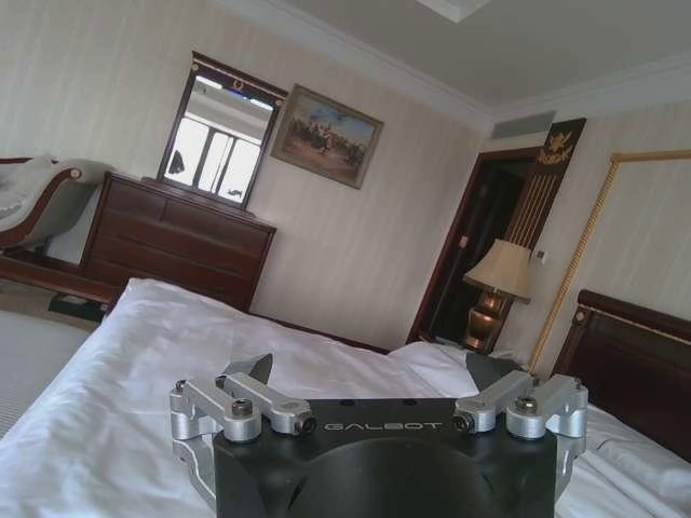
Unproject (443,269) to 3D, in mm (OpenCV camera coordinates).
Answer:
(864, 38, 3853)

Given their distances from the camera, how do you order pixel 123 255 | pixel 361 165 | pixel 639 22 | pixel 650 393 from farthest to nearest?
pixel 361 165
pixel 123 255
pixel 639 22
pixel 650 393

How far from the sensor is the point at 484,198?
3.757m

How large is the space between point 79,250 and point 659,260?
11.809 ft

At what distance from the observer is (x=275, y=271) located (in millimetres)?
3571

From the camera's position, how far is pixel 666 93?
2.256m

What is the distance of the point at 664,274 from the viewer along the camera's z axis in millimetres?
1961

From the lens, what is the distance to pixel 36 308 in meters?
2.394

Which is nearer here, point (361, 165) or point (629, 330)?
point (629, 330)

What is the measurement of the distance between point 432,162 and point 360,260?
1076 mm

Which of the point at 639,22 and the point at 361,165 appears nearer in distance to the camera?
the point at 639,22

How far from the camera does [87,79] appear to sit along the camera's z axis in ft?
9.723

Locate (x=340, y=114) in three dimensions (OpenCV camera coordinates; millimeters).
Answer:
(-56, -1223, 3465)

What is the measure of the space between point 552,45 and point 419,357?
2.074m

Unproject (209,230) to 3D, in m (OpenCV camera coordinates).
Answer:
(-0.946, -0.239, 2.931)

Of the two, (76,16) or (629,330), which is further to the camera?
(76,16)

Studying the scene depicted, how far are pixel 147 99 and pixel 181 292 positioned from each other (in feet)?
7.197

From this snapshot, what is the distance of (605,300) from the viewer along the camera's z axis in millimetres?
2132

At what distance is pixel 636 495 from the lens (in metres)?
1.020

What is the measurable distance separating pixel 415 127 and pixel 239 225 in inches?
68.89

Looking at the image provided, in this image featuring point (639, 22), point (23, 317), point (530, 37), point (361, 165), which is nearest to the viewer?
point (23, 317)

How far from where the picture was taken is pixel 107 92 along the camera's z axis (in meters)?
3.009

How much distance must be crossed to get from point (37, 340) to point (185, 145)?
2232mm
